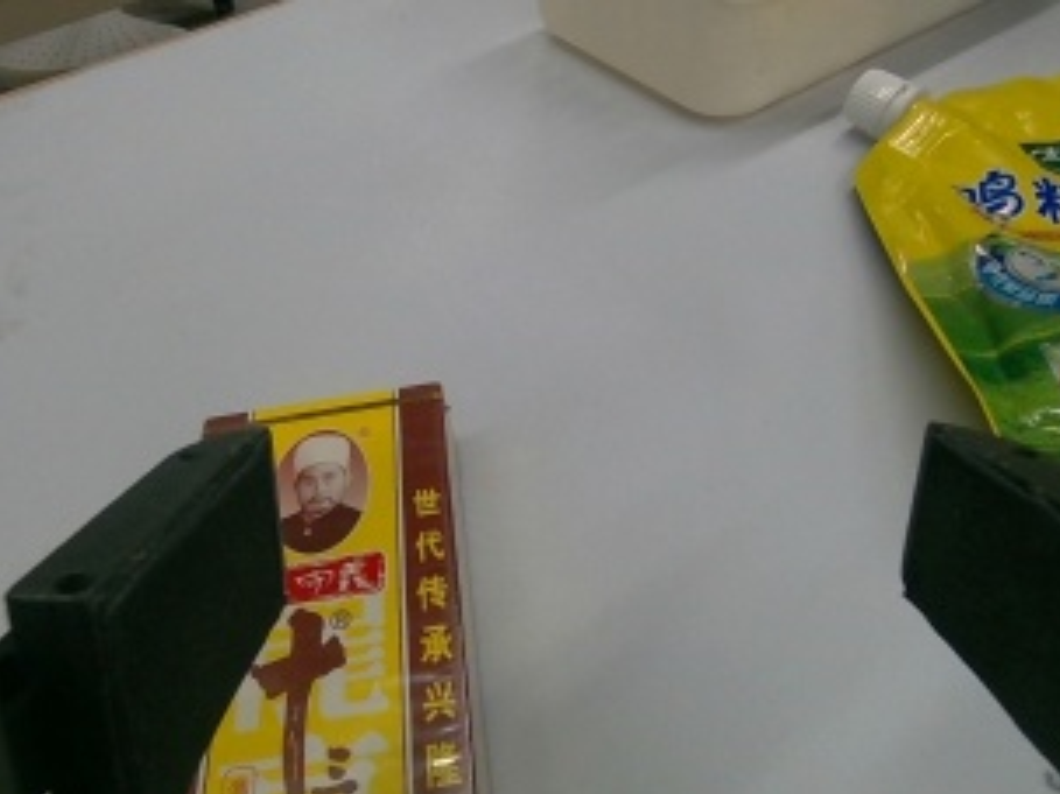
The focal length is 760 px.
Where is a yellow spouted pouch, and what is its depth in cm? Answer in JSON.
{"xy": [1058, 190], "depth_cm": 23.5}
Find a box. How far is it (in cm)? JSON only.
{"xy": [348, 757], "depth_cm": 13.0}
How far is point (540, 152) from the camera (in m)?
0.290
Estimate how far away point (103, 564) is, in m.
0.065
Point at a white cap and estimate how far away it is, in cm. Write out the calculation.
Pixel: (883, 96)
Opposite edges: (858, 78), (898, 118)
Apparent span = √((898 − 858)² + (118 − 78)²) = 57 px
Physical span ≈ 2.1 cm
Depth = focal length × physical span ÷ apparent span = 760 × 2.1 ÷ 57 = 28.0 cm
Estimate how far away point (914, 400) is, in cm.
19.8
